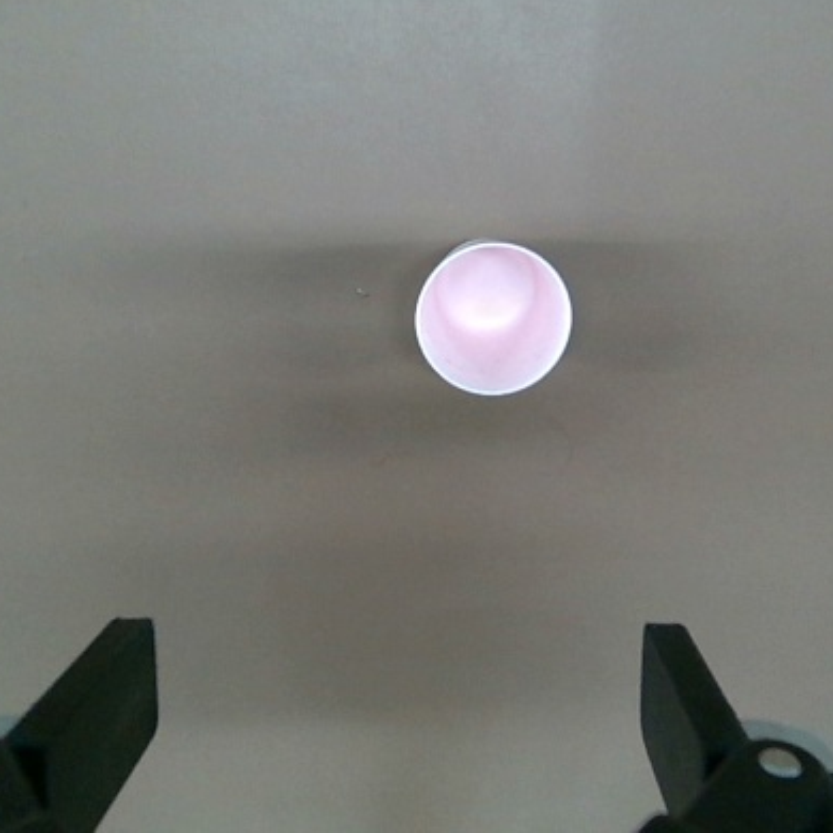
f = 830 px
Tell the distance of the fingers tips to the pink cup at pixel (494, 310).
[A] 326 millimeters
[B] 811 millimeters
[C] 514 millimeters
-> [A]
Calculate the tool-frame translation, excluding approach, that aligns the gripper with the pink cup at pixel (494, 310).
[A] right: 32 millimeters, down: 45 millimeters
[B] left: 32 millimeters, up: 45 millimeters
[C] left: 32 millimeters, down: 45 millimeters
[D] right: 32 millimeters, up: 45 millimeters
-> [D]
